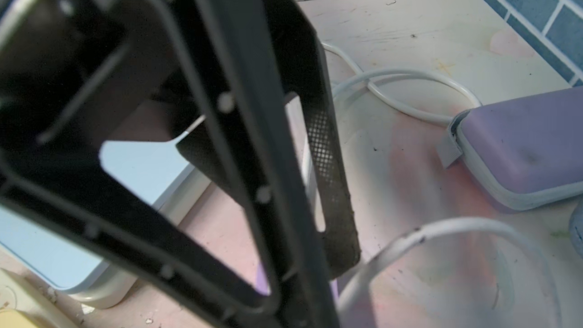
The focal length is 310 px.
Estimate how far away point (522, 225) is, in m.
0.236
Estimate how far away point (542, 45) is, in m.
0.345
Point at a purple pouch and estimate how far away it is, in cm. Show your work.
Position in the image: (547, 146)
Edge pixels: (540, 94), (570, 196)
Size in pixels = √((570 − 540)² + (196 − 94)²) = 106 px
Real size ≈ 7.9 cm
Depth = focal length × real size / size in pixels = 310 × 7.9 / 106 = 23.1 cm
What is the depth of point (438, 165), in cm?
26.6
